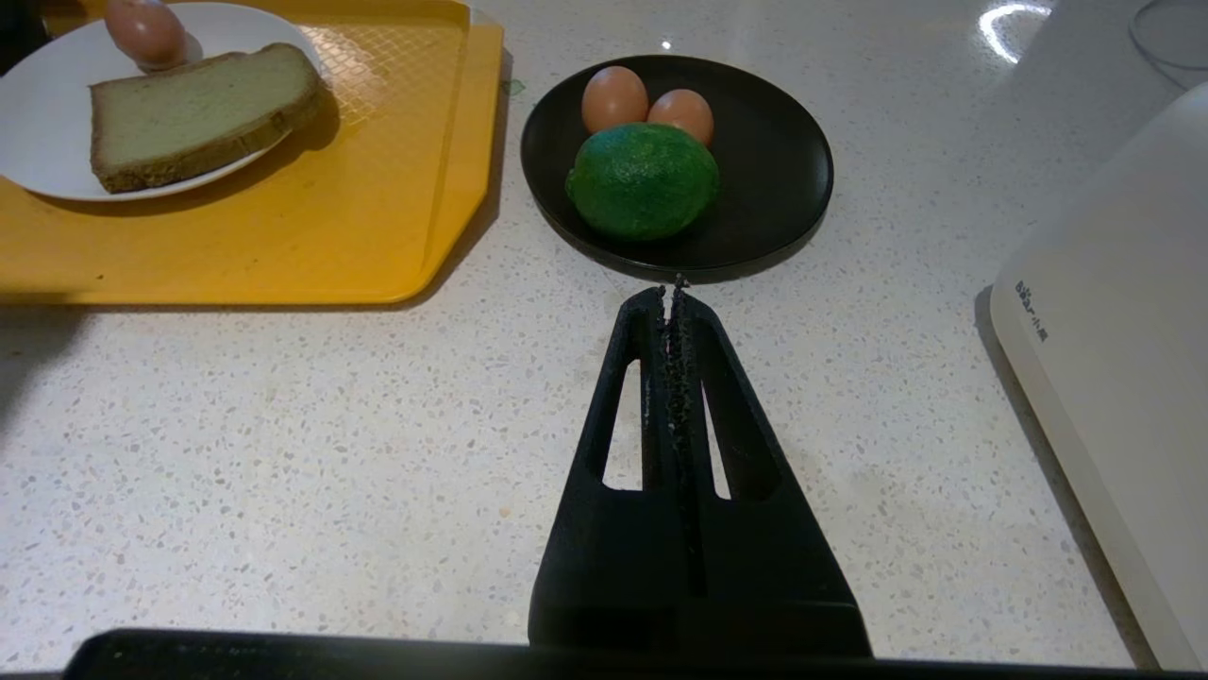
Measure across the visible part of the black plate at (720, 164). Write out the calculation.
True span ≈ 19.9 cm
Edge pixels: (522, 164), (832, 164)
Apparent span = 832 − 522 = 310 px
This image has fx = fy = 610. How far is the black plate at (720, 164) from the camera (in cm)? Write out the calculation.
Distance = focal length × true span / apparent span = 610 × 19.9 / 310 = 39.2 cm
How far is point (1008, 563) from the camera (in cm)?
28.3
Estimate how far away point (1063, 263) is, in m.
0.29
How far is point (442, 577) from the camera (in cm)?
26.7
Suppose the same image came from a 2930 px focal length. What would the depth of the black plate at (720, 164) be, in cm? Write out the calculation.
Distance = focal length × true span / apparent span = 2930 × 19.9 / 310 = 188.1 cm
